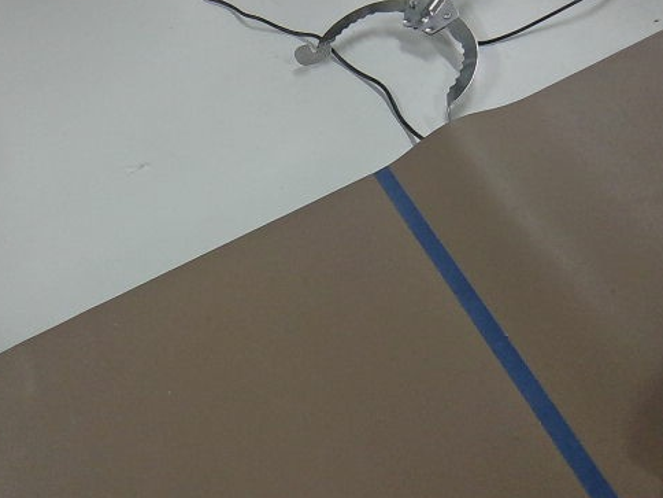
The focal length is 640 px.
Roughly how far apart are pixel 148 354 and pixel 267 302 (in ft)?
0.233

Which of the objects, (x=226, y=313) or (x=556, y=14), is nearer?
(x=226, y=313)

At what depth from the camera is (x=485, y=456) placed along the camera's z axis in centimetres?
29.3

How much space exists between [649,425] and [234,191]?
0.357 metres

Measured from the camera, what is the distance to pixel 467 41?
54.8cm

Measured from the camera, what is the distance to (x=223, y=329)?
0.350 metres

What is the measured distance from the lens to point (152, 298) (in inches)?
14.51

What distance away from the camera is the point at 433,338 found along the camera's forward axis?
1.072 ft

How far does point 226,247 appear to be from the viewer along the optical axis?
377 millimetres

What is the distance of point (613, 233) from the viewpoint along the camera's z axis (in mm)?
339

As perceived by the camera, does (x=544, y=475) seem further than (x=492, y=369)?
No

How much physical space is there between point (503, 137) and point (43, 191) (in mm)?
409

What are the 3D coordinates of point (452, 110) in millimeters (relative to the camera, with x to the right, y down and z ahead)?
(102, -117, 537)

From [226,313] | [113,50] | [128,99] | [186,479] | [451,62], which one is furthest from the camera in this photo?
[113,50]

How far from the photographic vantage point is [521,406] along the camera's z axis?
0.301 meters

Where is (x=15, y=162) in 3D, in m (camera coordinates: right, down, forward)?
(-0.295, -0.081, 0.597)

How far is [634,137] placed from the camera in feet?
1.206

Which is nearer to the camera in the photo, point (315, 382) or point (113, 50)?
point (315, 382)

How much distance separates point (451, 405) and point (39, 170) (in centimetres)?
45.4

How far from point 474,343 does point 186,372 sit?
152 millimetres

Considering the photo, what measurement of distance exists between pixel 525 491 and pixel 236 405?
145mm

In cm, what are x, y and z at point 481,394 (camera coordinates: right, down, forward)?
(7.3, 7.0, 30.8)

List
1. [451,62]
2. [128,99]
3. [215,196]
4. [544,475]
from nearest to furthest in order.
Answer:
[544,475] < [215,196] < [451,62] < [128,99]
